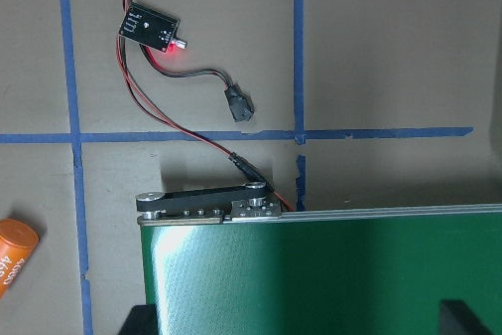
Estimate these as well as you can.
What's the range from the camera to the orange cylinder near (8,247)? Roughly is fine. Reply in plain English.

Approximately 46 centimetres.

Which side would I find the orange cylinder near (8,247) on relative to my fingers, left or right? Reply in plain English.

Left, that's it.

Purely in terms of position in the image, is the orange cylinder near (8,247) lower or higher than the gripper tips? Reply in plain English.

The orange cylinder near (8,247) is higher in the image.

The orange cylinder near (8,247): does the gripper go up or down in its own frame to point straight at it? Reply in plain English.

Move down.

